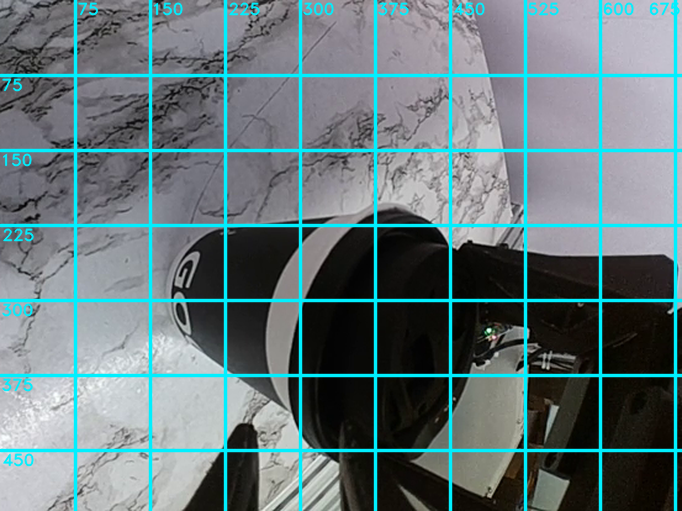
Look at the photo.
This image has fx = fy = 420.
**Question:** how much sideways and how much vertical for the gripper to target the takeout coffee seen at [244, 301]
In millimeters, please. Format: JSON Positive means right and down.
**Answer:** {"right_mm": -17, "down_mm": -11}

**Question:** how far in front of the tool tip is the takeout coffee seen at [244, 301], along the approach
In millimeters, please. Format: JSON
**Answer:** {"result_mm": 45}

